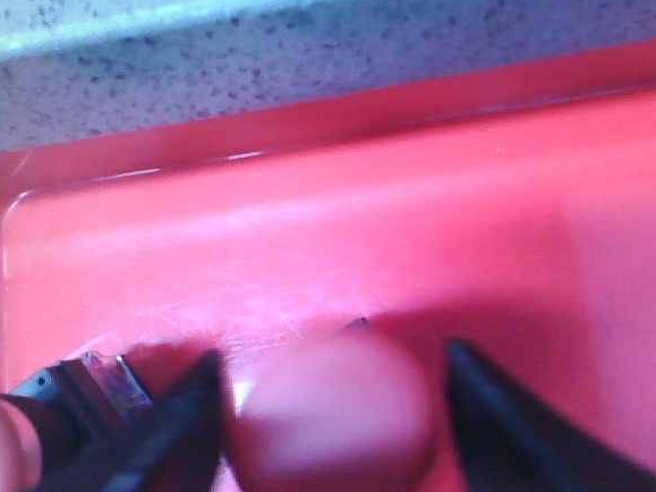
What's the depth of the spot at <467, 248> in this frame? Answer in centimetres. Tell me briefly.
Estimated at 17.1 cm.
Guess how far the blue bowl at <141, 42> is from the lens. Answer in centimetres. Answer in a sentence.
I can't spot any blue bowl.
Let me know the depth of the red tray at <425, 227>. Answer in centimetres. Tell me briefly.
17.3 cm, roughly.
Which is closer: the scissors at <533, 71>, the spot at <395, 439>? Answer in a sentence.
I'd need a view that shows the scissors, and this one doesn't.
